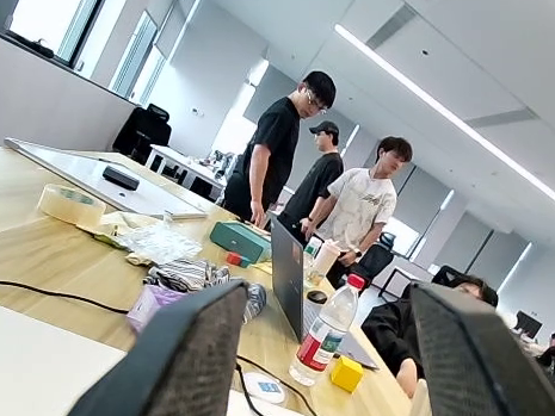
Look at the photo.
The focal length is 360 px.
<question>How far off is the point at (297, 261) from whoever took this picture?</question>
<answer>81.1 cm</answer>
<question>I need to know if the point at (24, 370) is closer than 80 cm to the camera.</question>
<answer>Yes</answer>
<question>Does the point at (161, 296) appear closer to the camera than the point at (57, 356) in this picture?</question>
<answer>No</answer>
